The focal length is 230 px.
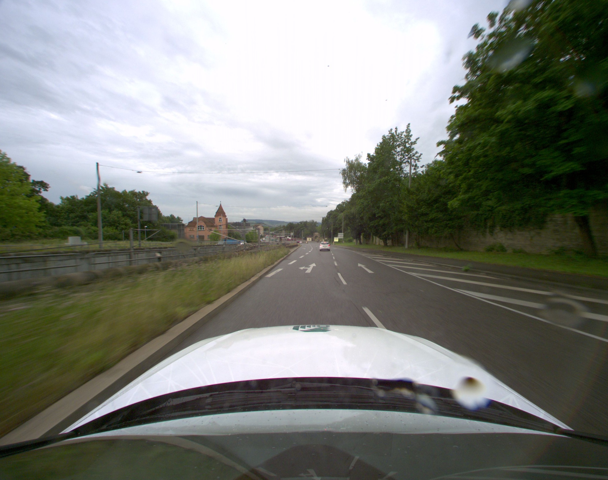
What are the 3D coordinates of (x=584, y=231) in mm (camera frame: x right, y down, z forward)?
(13633, -355, 11217)

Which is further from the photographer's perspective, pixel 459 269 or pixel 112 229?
pixel 112 229

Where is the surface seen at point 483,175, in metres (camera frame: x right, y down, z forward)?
(11.38, -4.03, 14.76)

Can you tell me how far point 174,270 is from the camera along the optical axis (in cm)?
676

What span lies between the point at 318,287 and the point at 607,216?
608 inches

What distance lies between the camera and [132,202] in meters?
60.4

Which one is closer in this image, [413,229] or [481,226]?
[481,226]

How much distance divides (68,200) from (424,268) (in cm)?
7490

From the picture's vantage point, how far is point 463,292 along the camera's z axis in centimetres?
661

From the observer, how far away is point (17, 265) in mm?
12993

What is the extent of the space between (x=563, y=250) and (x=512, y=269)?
21.9ft

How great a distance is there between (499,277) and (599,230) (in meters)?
8.09

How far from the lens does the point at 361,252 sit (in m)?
32.1

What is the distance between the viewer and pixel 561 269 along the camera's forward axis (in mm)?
9355

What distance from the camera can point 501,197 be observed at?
1966cm

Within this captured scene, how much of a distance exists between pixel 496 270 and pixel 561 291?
3.52 meters

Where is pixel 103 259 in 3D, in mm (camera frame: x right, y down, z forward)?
(-16952, 1675, 18806)

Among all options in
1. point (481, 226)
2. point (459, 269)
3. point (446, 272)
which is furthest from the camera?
point (481, 226)

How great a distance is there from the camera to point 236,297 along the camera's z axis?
20.6ft

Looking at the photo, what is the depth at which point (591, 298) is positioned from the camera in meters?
5.84

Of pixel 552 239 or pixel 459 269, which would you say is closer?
pixel 459 269

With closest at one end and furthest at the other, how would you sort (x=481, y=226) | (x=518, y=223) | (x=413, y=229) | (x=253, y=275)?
(x=253, y=275) → (x=518, y=223) → (x=481, y=226) → (x=413, y=229)

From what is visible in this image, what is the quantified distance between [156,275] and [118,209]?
6535cm
